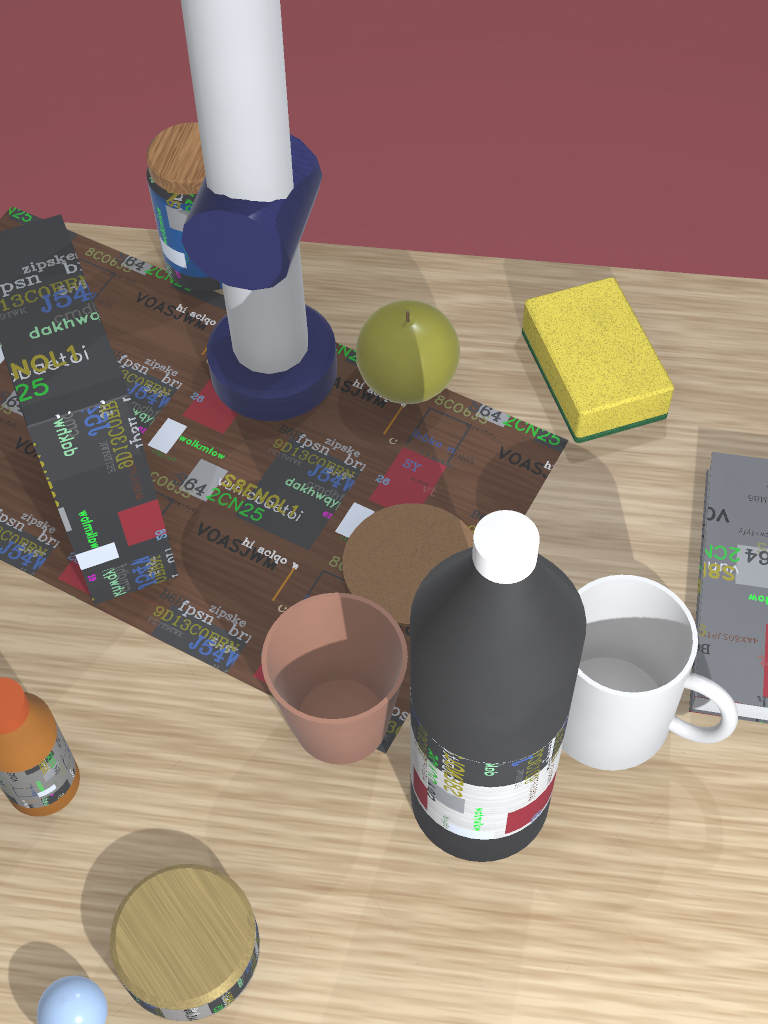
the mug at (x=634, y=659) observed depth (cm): 96.3
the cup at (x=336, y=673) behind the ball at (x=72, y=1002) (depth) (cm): 13.8
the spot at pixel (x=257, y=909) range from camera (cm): 88.8
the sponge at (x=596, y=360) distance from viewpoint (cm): 106.3
